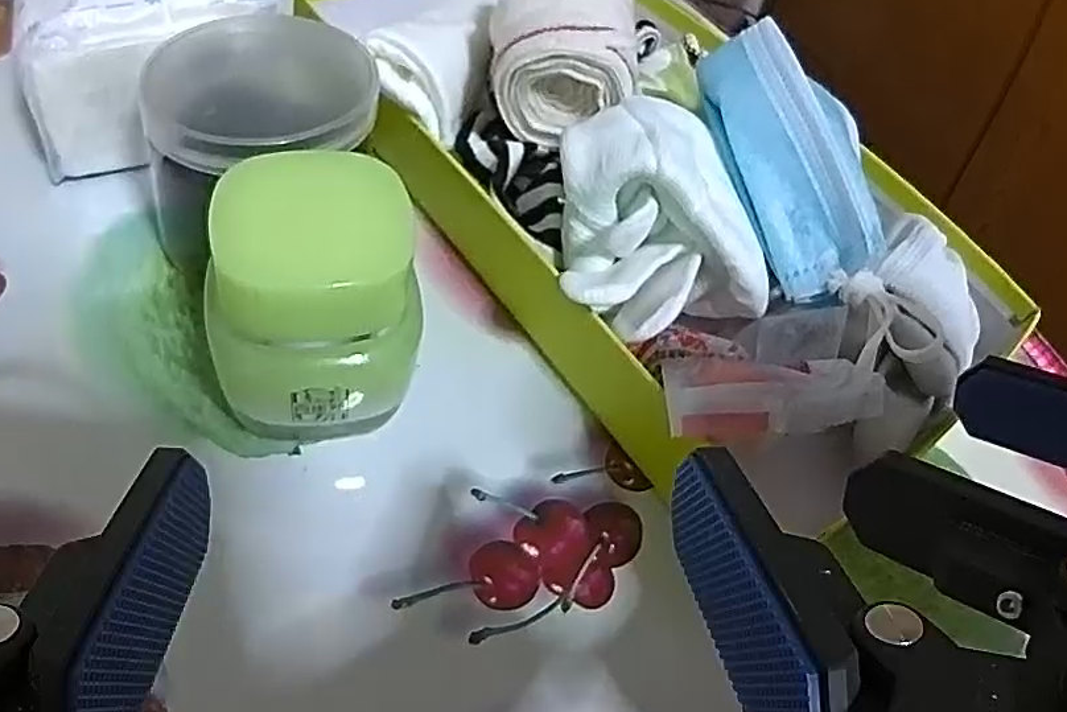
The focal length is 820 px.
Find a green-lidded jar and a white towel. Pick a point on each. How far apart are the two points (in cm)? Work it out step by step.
Green-lidded jar: at (310, 287), depth ≈ 17.1 cm
White towel: at (560, 19), depth ≈ 24.0 cm
Gap across the image ≈ 10.1 cm
Depth gap = 24.0 - 17.1 = 6.9 cm
Distance = √(gap across the image² + depth gap²) = √(10.1² + 6.9²) = 12.2 cm
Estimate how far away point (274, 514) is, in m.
0.195
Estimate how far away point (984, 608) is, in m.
0.097
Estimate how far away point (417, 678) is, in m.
0.168
